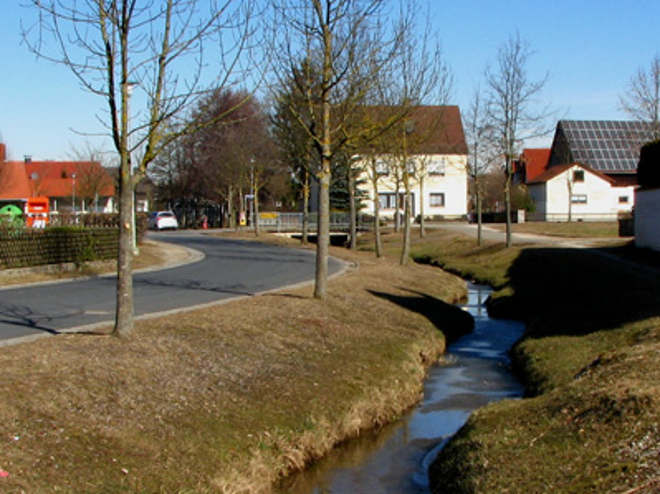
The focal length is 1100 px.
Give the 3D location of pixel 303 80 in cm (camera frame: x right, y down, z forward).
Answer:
(-49, -320, 2136)

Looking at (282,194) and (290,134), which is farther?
(282,194)

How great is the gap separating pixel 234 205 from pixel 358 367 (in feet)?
207

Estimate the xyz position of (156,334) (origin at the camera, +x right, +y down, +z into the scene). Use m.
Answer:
(-2.37, 1.21, 15.21)

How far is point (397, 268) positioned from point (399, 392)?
1846 cm

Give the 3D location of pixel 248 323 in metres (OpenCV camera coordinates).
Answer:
(-1.28, 1.21, 17.55)

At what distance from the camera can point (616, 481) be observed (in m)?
8.08

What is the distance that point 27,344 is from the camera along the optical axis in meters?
13.6

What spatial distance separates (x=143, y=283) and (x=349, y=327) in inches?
337

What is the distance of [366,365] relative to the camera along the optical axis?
657 inches

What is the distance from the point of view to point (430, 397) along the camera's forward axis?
16.7 metres

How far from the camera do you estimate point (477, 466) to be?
10022 millimetres

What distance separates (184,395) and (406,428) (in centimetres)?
351

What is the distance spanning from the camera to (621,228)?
46.0 m

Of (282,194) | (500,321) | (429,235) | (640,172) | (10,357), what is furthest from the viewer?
(282,194)

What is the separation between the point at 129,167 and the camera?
13.9m

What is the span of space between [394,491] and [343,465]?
1289 mm

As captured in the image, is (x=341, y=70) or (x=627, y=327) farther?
(x=341, y=70)

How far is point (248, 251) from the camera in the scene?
4387 cm

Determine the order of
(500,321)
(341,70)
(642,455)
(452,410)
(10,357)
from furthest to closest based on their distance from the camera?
(500,321) → (341,70) → (452,410) → (10,357) → (642,455)

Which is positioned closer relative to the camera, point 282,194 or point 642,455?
point 642,455

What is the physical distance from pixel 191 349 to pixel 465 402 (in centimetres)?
419

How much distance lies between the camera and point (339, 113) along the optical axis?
74.4ft
